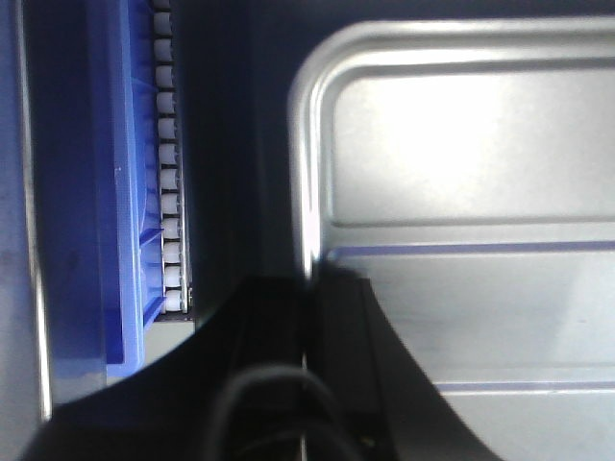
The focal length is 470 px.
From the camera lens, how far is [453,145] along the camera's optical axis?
115 mm

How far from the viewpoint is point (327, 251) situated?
0.116m

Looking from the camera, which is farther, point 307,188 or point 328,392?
point 307,188

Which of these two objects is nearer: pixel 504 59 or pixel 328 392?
pixel 328 392

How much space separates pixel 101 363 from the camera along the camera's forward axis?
5.30 inches

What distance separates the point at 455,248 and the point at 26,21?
0.110 meters

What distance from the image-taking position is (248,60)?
0.388ft

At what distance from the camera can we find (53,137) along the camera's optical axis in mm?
106

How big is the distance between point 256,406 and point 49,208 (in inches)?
2.57

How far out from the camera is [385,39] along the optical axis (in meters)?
0.103

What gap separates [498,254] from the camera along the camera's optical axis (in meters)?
0.122

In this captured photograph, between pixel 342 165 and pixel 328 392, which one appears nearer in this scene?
pixel 328 392

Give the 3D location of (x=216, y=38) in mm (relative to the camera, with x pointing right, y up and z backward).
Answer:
(-19, 41, -116)

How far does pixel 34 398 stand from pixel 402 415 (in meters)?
0.078

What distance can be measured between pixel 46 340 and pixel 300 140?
0.070 meters

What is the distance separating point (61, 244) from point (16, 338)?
2.2cm

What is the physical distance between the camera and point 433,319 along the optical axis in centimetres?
12.7

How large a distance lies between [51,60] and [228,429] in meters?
0.086

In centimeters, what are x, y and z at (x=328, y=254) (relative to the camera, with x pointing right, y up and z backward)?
(0.8, -1.1, -11.6)

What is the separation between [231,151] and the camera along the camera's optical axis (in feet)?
0.404

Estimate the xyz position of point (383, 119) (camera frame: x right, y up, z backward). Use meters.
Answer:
(0.021, 0.021, -0.112)
